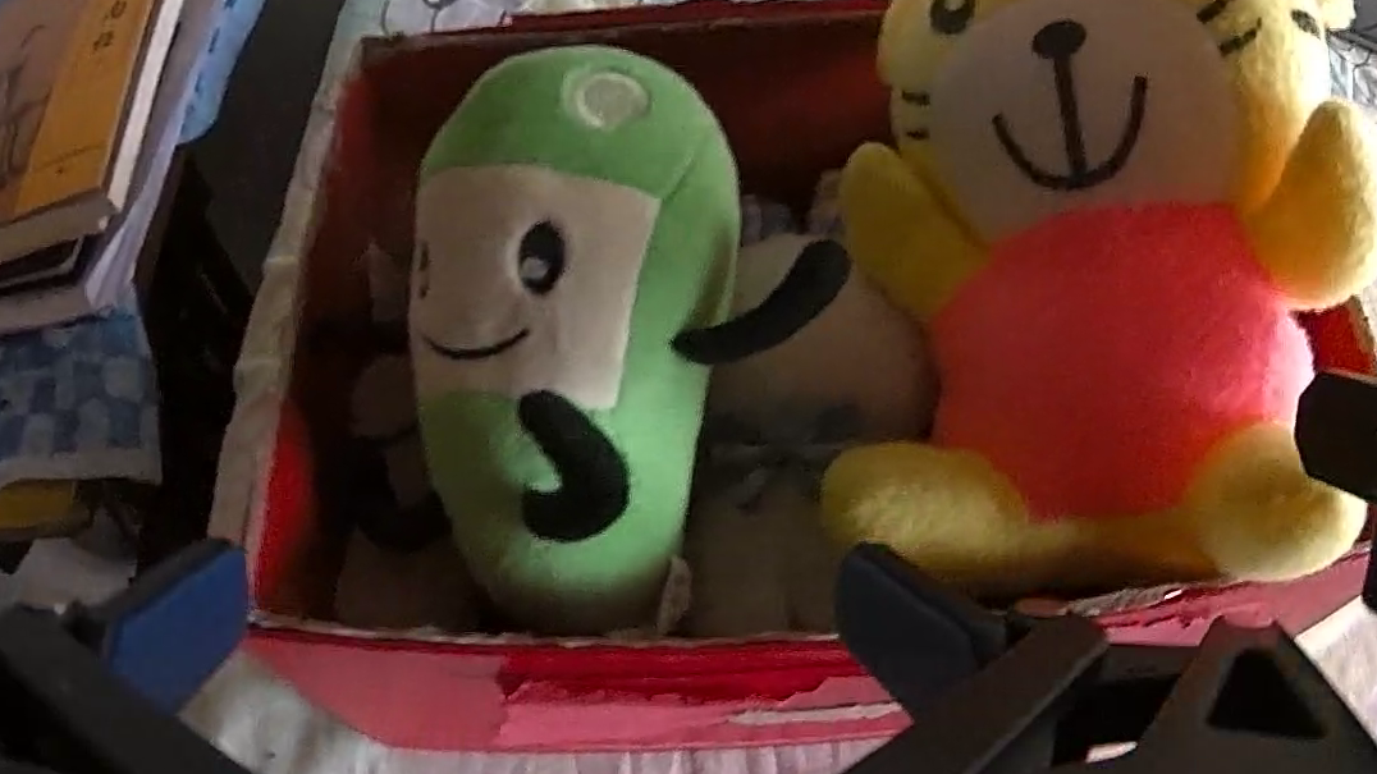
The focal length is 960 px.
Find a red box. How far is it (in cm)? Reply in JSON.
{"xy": [787, 72], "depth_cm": 28.7}
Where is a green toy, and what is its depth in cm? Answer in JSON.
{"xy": [581, 200], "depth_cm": 18.7}
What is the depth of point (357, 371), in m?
0.258
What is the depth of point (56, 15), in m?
0.508
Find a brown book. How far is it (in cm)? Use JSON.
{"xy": [33, 141], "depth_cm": 43.6}
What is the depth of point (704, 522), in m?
0.237
